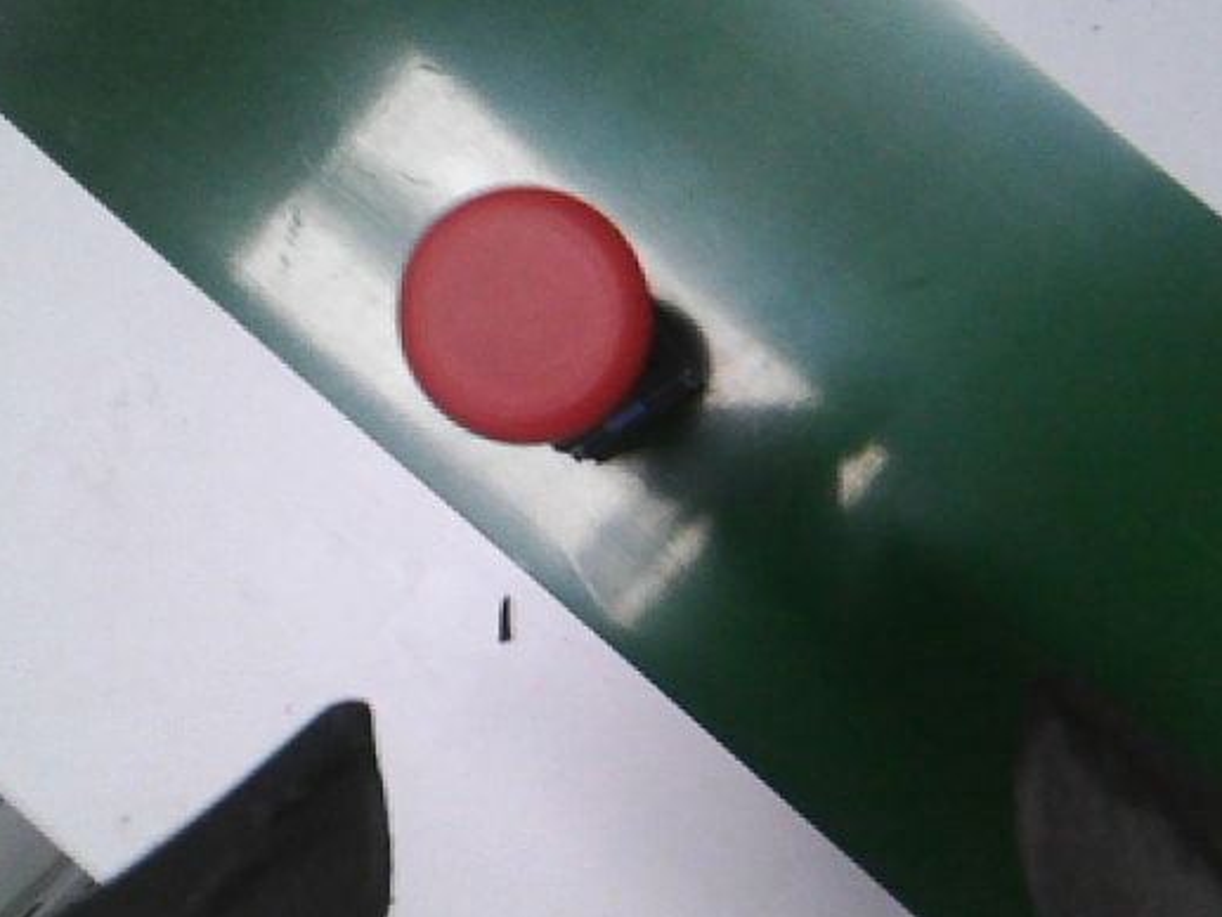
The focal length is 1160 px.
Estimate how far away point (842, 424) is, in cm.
23.9
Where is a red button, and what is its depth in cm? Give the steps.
Location: (525, 313)
Edge pixels: (400, 314), (653, 314)
Size in pixels = 653 - 400 = 253 px
Actual size ≈ 3.1 cm
Distance = focal length * actual size / size in pixels = 1160 * 3.1 / 253 = 14.2 cm
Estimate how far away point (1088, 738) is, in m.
0.098
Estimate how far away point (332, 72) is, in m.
0.247
